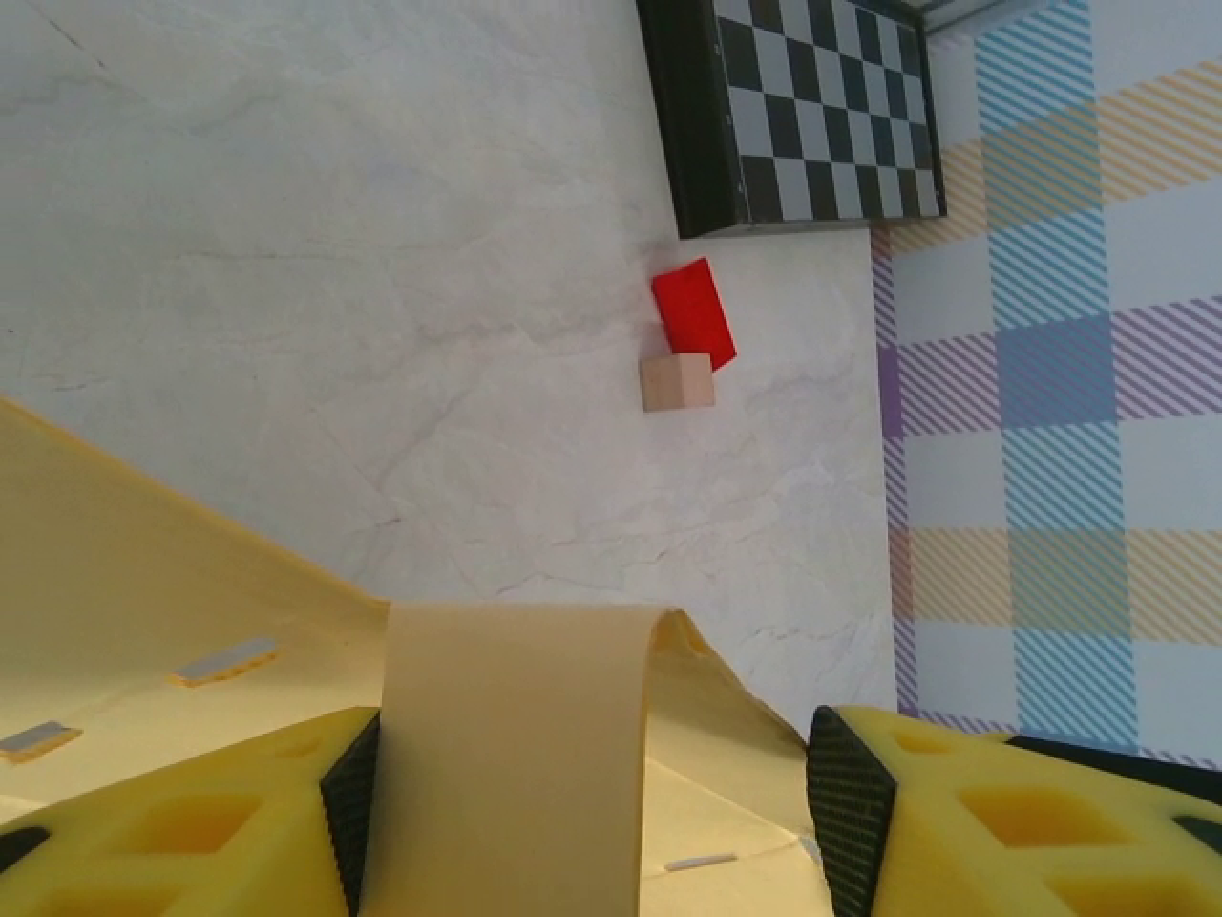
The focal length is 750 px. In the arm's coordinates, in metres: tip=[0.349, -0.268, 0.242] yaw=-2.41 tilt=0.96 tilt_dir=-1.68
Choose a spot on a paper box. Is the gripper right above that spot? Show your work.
Paper box: at (506, 765)
Going straight down, the gripper lands at: (108, 629)
Gap right in the picture: about -0.020 m, ignoring height (the point only appears right of the landing spot because of the viewpoint)
Gap up in the picture: about 0.002 m
Picture right, in the arm's axes = (cos(yaw), sin(yaw)) = (cos(-2.41), sin(-2.41)) = (-0.744, -0.668)
Picture up, in the arm's axes = (-sin(yaw), cos(yaw)) = (0.668, -0.744)
Move = gap right * picture right + gap up * picture up = -0.020 * (-0.744, -0.668) + 0.002 * (0.668, -0.744) = (0.016, 0.012) m
Goal = tip + move = (0.349, -0.268) + (0.016, 0.012) = (0.365, -0.256) m
Length of the move = sqrt(0.016^2 + 0.012^2) = 0.02000 m
Lined up (within 0.02 m)? 0.02000 >= 0.02, so no
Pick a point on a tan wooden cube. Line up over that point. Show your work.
Tan wooden cube: at (674, 383)
Going straight down, the gripper lands at: (108, 629)
Gap right in the picture: about 0.256 m
Gap up in the picture: about 0.116 m
Picture right, in the arm's axes = (cos(yaw), sin(yaw)) = (cos(-2.41), sin(-2.41)) = (-0.744, -0.668)
Picture up, in the arm's axes = (-sin(yaw), cos(yaw)) = (0.668, -0.744)
Move = gap right * picture right + gap up * picture up = 0.256 * (-0.744, -0.668) + 0.116 * (0.668, -0.744) = (-0.113, -0.257) m
Goal = tip + move = (0.349, -0.268) + (-0.113, -0.257) = (0.236, -0.525) m
Length of the move = sqrt((-0.113)^2 + (-0.257)^2) = 0.281 m
Lined up to begin with (within 0.02 m)? 0.281 >= 0.02, so no
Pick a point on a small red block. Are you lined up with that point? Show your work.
Small red block: at (690, 310)
Going straight down, the gripper lands at: (108, 629)
Gap right in the picture: about 0.277 m
Gap up in the picture: about 0.164 m
Picture right, in the arm's axes = (cos(yaw), sin(yaw)) = (cos(-2.41), sin(-2.41)) = (-0.744, -0.668)
Picture up, in the arm's axes = (-sin(yaw), cos(yaw)) = (0.668, -0.744)
Move = gap right * picture right + gap up * picture up = 0.277 * (-0.744, -0.668) + 0.164 * (0.668, -0.744) = (-0.097, -0.307) m
Goal = tip + move = (0.349, -0.268) + (-0.097, -0.307) = (0.252, -0.575) m
Length of the move = sqrt((-0.097)^2 + (-0.307)^2) = 0.322 m
Lined up (within 0.02 m)? 0.322 >= 0.02, so no
